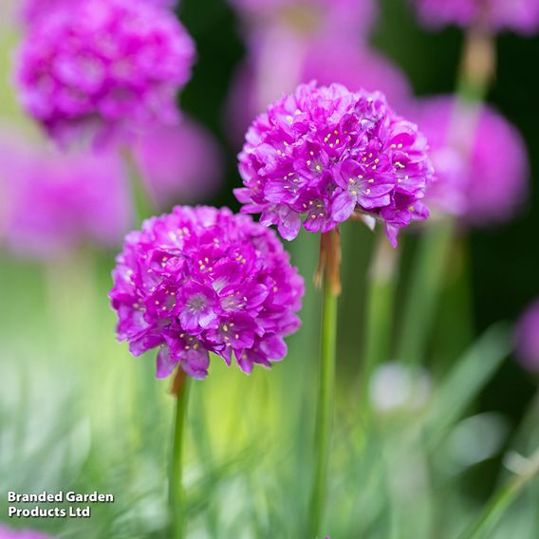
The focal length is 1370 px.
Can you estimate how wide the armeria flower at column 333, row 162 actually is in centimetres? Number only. 2.3
